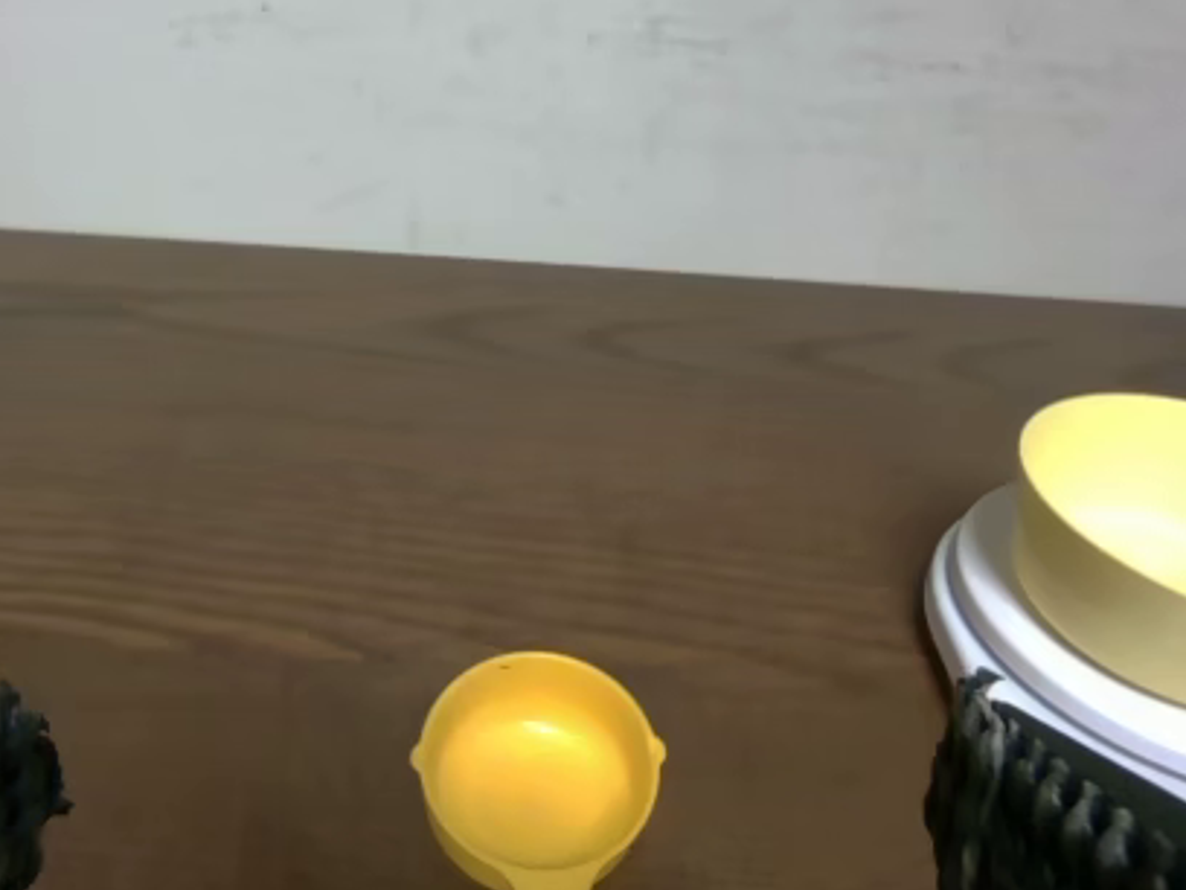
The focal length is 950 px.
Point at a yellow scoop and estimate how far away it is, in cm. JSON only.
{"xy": [536, 757], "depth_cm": 27.5}
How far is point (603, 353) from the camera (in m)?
0.51
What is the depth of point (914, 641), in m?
0.34
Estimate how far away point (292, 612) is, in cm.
33.6
